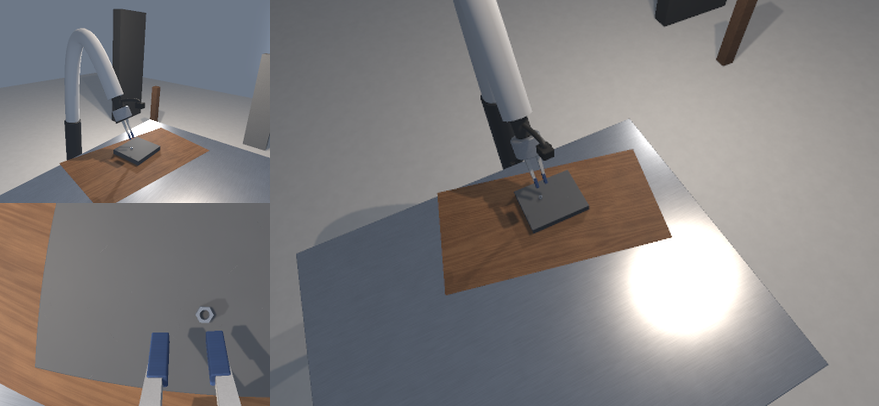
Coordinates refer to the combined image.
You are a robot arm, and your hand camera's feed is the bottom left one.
[request] What is the depth value of the nut at (206, 319) (inches)? A rough figure will do.
[reply] 7
[request] need distance the nut at (206, 319) to the spot at pixel (86, 243)
Use inches. A rough figure will do.
[reply] 4
[request] Could you tell me how far apart the spot at pixel (40, 387) and the box at (161, 278) really are (inches)? A rough figure will do.
[reply] 5
